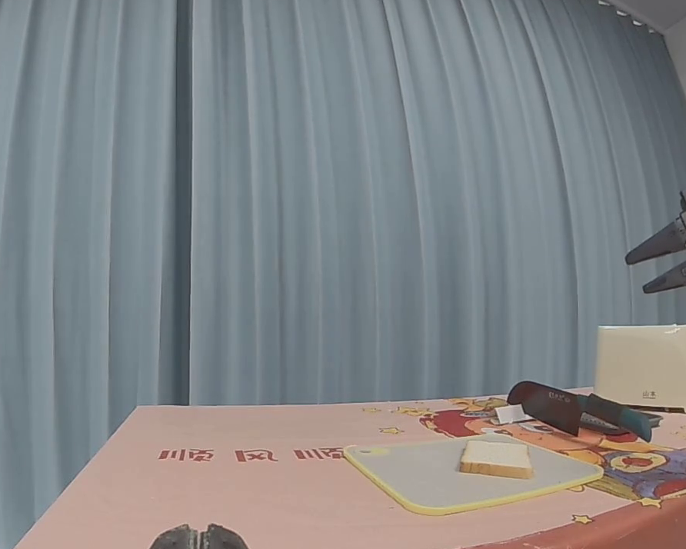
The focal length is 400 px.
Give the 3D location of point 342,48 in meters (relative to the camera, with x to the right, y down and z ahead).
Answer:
(0.048, -0.890, 1.550)

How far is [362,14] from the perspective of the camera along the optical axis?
1.621 m

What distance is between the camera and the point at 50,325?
1.026 metres

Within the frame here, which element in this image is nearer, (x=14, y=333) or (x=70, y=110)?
(x=14, y=333)

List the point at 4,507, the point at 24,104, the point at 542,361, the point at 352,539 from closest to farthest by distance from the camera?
the point at 352,539 → the point at 4,507 → the point at 24,104 → the point at 542,361

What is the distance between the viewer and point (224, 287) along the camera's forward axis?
124.6 centimetres

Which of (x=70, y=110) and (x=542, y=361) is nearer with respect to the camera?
(x=70, y=110)

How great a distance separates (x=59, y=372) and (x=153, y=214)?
612 millimetres

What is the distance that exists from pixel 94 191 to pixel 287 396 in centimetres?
94.0

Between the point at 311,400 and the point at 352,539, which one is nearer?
the point at 352,539

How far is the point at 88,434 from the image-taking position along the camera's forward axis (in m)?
1.028

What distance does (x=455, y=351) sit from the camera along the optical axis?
4.994 feet

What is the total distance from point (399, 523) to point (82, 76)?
5.278ft

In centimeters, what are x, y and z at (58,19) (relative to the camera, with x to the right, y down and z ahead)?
(-99.5, -107.0, 117.9)

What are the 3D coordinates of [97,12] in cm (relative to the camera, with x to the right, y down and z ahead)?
(-85.8, -109.3, 125.1)

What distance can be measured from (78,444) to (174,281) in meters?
0.639

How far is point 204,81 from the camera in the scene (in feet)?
4.296

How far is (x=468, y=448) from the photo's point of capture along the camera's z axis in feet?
1.486

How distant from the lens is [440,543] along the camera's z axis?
26.5cm

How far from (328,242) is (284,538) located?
1.181m

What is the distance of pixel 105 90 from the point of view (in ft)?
3.921

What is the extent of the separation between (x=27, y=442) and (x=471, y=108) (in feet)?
6.960

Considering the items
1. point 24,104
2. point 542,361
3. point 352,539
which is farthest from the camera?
point 542,361
